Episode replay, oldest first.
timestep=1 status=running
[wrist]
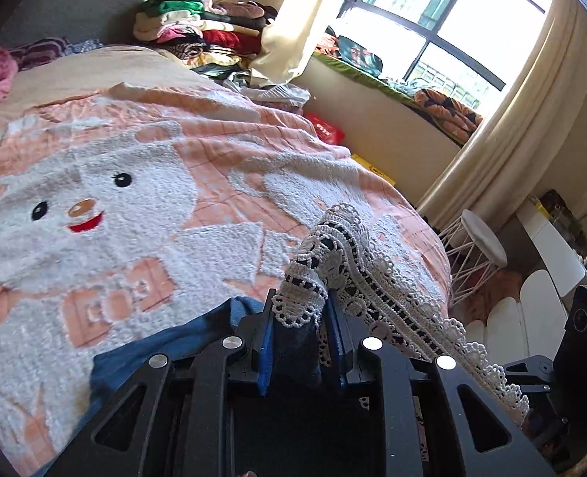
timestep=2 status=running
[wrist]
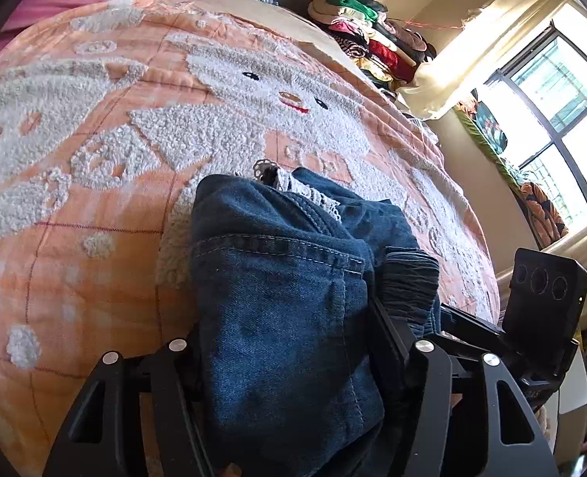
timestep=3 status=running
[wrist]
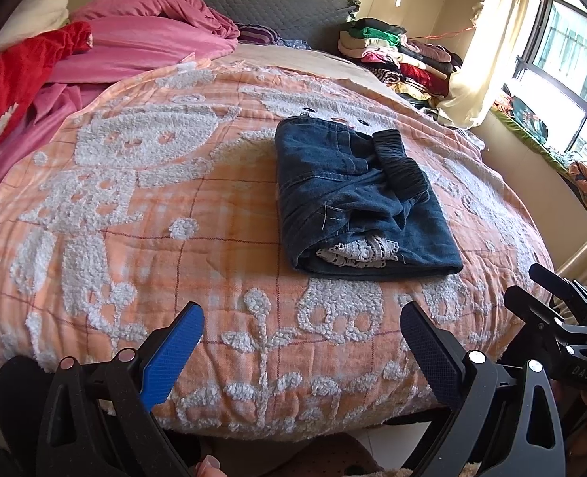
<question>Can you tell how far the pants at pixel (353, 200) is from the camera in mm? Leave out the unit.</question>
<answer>166</answer>
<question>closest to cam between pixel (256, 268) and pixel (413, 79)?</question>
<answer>pixel (256, 268)</answer>
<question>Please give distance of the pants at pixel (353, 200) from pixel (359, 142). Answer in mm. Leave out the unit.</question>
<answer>104</answer>
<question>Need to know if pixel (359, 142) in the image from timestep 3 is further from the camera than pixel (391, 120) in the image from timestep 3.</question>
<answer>No.</answer>
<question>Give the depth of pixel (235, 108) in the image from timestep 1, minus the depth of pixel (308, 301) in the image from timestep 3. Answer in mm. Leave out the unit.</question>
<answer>274</answer>
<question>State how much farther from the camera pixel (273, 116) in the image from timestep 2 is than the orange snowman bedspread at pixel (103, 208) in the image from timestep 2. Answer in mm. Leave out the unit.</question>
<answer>125</answer>
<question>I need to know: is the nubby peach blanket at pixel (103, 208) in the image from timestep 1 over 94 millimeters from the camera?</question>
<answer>Yes.</answer>
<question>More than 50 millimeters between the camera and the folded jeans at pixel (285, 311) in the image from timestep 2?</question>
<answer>Yes.</answer>
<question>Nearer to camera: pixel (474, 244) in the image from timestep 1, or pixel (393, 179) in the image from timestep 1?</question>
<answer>pixel (474, 244) in the image from timestep 1</answer>
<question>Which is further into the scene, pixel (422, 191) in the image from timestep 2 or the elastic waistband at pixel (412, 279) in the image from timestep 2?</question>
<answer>pixel (422, 191) in the image from timestep 2</answer>
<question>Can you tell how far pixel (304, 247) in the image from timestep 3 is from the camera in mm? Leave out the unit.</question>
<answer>163</answer>
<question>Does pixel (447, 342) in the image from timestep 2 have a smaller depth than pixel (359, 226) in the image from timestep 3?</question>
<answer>Yes.</answer>
